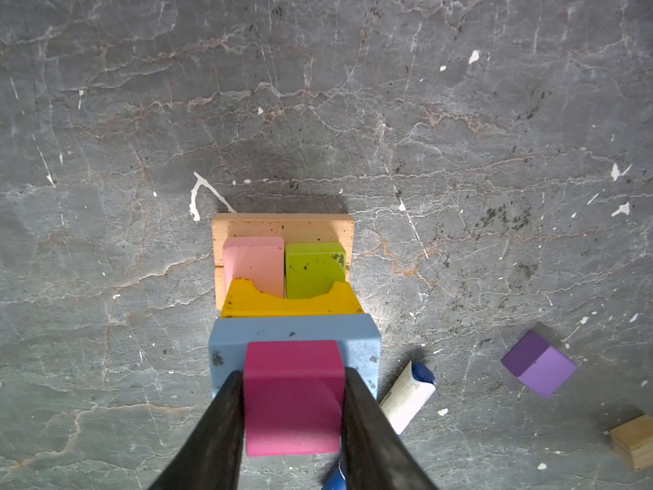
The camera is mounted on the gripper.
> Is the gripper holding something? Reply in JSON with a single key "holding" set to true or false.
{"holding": true}
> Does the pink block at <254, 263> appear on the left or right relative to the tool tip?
left
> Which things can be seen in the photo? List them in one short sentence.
There are magenta, pink, lime-green, light blue and purple blocks, a yellow arch, plain wooden pieces, a white and blue cylindrical object, and dark gripper fingers.
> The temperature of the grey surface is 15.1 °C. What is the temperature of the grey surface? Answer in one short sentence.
The grey surface is at 15.1 °C.
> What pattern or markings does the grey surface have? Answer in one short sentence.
It has a marble-like pattern of pale and brownish veins, with white specks and scratches.
